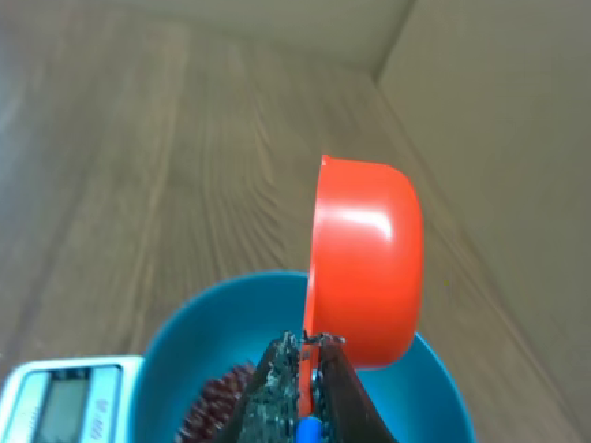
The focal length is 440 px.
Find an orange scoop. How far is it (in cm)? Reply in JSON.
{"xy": [367, 230], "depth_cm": 11.9}
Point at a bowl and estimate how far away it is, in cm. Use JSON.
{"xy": [216, 335], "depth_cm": 26.1}
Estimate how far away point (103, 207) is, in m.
0.41
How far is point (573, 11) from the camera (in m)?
0.46
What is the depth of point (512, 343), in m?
0.45
